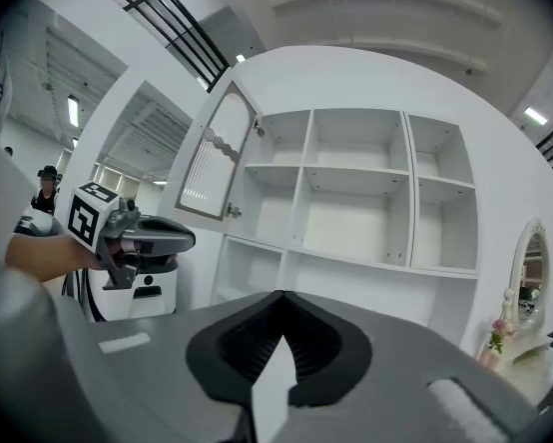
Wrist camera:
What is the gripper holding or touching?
A thin, pointed white piece, it seems.

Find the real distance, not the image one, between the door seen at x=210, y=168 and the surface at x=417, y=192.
71.5 centimetres

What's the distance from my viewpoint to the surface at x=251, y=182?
72.4 centimetres

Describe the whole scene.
A white wall cabinet with several empty compartments stands in a bright room, with one glass-paneled door open on its left. A hand-held gripper with black-and-white marker patterns is at the left, near a person's arm. An ornate white mirror and some pink flowers are at the right.

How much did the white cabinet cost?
I can't tell its price from the photo.

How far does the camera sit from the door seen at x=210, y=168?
50.0 centimetres

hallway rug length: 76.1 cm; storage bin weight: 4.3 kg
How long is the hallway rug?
76.1 cm

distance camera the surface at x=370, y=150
67.1 centimetres

